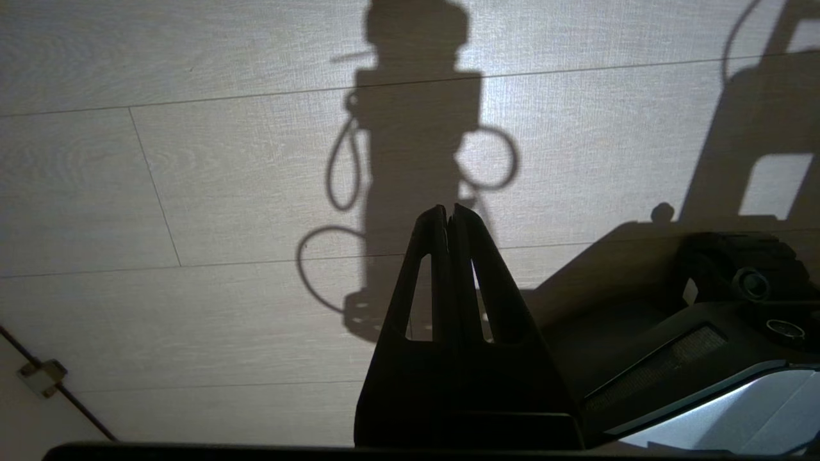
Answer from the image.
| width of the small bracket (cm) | 5.6 |
